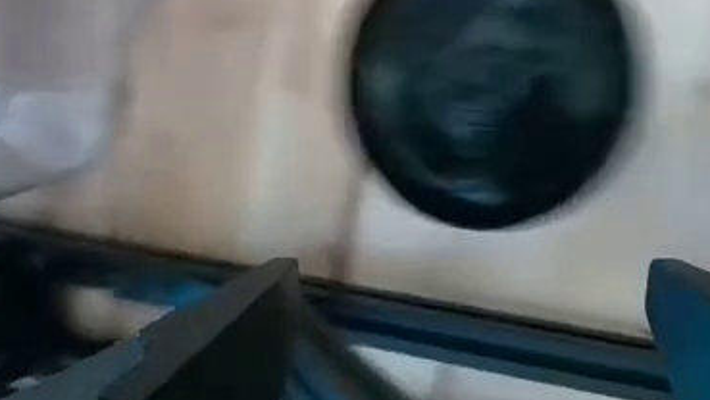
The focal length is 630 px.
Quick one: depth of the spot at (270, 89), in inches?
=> 11.3 in
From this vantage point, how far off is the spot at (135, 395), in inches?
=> 2.5 in
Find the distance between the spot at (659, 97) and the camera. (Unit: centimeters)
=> 23.8 cm
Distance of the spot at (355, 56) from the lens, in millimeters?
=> 115 mm
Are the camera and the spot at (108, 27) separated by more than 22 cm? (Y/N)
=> Y
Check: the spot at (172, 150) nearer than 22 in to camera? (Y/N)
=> Y
